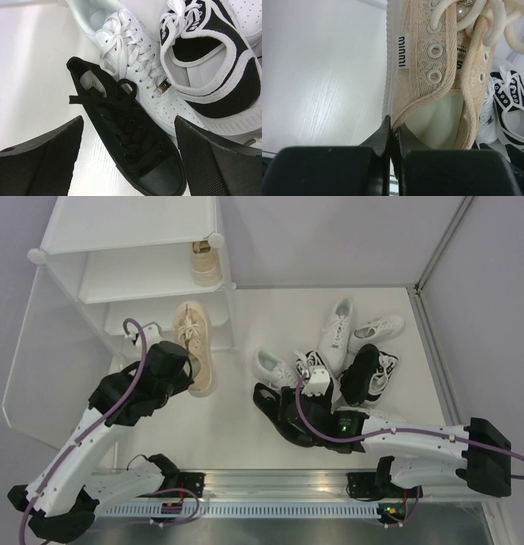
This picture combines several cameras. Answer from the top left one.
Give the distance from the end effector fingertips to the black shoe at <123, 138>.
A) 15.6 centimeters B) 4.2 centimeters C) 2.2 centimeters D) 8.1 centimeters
D) 8.1 centimeters

